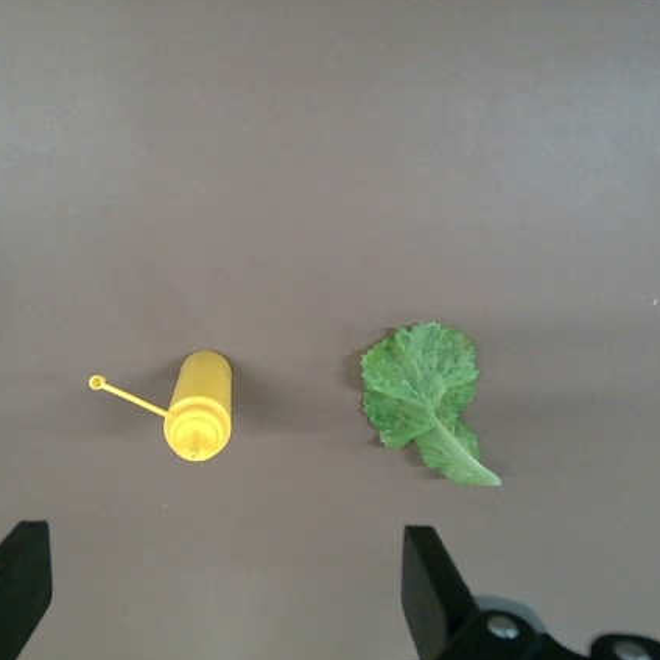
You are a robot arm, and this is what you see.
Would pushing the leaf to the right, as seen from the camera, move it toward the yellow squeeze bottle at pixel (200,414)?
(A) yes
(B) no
(B) no
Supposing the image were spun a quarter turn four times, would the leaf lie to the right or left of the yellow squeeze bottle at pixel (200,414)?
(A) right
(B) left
(A) right
